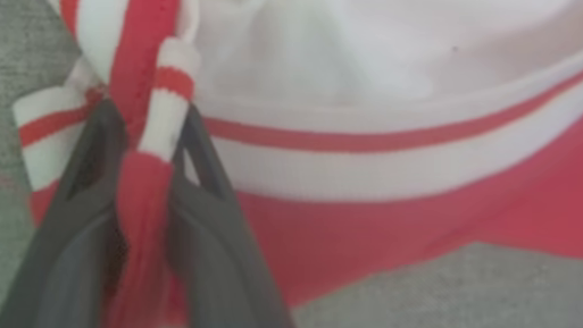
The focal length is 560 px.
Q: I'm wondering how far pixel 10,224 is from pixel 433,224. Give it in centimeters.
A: 9.0 cm
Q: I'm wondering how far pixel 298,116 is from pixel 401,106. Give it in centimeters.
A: 2.1 cm
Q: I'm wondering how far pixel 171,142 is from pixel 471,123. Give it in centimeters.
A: 6.8 cm
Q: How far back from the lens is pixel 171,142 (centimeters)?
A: 8.3 cm
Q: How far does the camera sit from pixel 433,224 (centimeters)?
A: 13.6 cm
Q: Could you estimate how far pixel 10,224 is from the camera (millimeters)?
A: 98 mm
